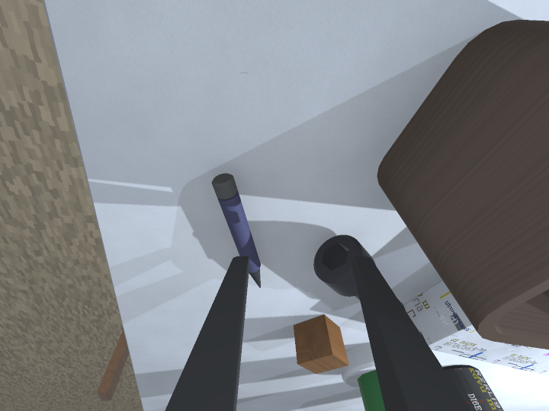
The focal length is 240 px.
<question>From where the camera stands, is the pen located at (237, 221) or the block located at (319, 345) closer?</question>
<answer>Between the pen located at (237, 221) and the block located at (319, 345), the lens is nearest to the pen.</answer>
<question>the depth at the bolt located at (335, 258)? Answer in centimeters. Round it.</question>
<answer>From the look of it, the bolt located at (335, 258) is 15 centimetres from the camera.</answer>
<question>Calculate the distance from point (8, 48) to the block located at (319, 345). Answer in centimeters. Round it.</question>
<answer>Straight-line distance, point (8, 48) to the block located at (319, 345): 100 centimetres.</answer>
<question>What is the Euclidean distance between the pen located at (237, 221) and the bolt located at (335, 258)? Answer in centimeters. Round it.</question>
<answer>A straight line from the pen located at (237, 221) to the bolt located at (335, 258) would be 7 centimetres long.</answer>
<question>Which is more close to camera, point (329, 62) or point (40, 232)?</question>
<answer>In this photo, of point (329, 62) and point (40, 232), the one closer to the camera is point (329, 62).</answer>
<question>Looking at this photo, what's the depth of point (248, 320)? Answer in centimeters. Round it.</question>
<answer>The camera is separated from point (248, 320) by 21 centimetres.</answer>
<question>how far away is point (8, 48) from the camera in this shot
Answer in centimeters. Round it.</question>
<answer>From the lens, point (8, 48) is about 63 centimetres away.</answer>
<question>Point (338, 268) or point (470, 263): which one is nearer the camera?</question>
<answer>Between point (338, 268) and point (470, 263), the lens is nearest to point (470, 263).</answer>
